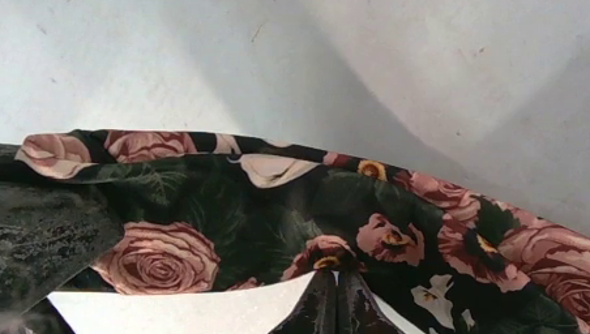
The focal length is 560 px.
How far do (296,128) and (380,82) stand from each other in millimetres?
26

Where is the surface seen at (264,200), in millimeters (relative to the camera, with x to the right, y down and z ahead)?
(-6, 7, 120)

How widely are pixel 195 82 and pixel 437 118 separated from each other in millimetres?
69

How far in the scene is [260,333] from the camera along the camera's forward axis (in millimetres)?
171

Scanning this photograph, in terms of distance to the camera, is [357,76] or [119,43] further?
[119,43]

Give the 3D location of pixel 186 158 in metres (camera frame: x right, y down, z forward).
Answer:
(-0.022, -0.001, 0.115)

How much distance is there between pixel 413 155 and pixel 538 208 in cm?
3.1

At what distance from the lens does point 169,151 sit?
0.115 m

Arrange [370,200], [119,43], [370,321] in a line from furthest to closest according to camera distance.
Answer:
1. [119,43]
2. [370,200]
3. [370,321]

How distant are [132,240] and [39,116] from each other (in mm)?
98

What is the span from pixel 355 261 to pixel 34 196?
66 mm

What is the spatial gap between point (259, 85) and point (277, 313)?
0.067 meters

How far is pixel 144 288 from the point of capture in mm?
121

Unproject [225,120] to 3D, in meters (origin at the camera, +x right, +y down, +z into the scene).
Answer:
(-0.019, -0.012, 0.158)

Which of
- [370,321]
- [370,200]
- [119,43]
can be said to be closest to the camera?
[370,321]

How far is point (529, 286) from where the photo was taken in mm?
112

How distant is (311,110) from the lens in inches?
5.66

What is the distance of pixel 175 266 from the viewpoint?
12.0 centimetres

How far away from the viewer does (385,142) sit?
0.136m

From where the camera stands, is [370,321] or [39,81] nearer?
[370,321]

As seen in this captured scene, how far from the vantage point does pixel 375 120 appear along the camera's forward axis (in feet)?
0.447

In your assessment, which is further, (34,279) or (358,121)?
(358,121)

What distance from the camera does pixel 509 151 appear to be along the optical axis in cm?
12.2
